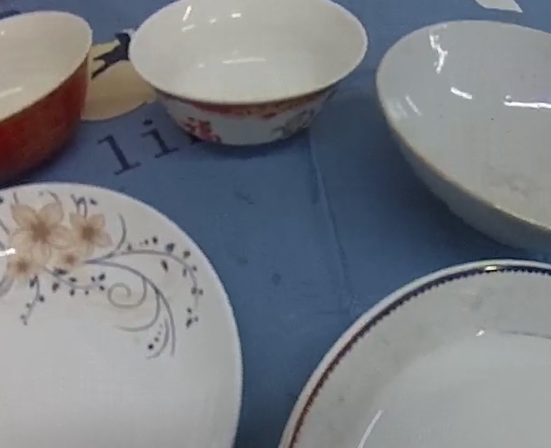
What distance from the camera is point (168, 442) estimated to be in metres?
0.186

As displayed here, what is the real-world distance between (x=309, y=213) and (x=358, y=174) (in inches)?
1.41

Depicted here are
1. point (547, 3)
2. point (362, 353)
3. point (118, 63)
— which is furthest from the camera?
point (547, 3)

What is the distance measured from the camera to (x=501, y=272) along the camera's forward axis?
0.175 metres

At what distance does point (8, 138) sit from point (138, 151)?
7.2cm

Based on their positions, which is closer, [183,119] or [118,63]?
[183,119]

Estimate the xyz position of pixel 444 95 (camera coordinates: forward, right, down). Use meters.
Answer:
(0.271, 0.078, -0.064)

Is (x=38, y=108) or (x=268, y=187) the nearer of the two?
(x=38, y=108)

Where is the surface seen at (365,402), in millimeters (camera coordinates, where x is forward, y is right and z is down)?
(161, 25, 51)

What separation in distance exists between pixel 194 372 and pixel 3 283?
0.100m

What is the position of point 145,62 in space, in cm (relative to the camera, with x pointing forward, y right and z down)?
(27.2, -6.4, -7.9)

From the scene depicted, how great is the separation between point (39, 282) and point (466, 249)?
18.6 centimetres

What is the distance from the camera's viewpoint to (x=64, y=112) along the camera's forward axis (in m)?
0.266

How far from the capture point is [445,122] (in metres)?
0.270

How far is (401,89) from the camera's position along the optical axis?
24.9 cm

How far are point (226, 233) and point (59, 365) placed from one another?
92 mm

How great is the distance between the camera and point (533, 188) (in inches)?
10.45

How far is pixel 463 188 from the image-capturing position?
0.192m

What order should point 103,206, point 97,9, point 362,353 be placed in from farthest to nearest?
point 97,9 > point 103,206 > point 362,353

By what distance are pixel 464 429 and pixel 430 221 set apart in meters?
0.120

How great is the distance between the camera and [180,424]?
0.188 metres

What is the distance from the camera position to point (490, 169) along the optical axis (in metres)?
0.271

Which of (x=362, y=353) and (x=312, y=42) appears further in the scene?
(x=312, y=42)
